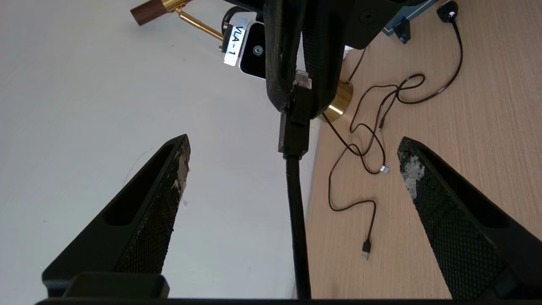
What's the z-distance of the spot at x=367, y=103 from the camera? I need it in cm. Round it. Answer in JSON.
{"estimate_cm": 61}

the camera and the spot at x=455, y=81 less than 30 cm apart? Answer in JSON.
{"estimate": false}

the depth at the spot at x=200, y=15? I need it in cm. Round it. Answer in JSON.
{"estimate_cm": 68}

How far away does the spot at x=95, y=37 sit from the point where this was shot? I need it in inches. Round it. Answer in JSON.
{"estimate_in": 22}

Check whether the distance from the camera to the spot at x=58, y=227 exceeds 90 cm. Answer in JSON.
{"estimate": false}

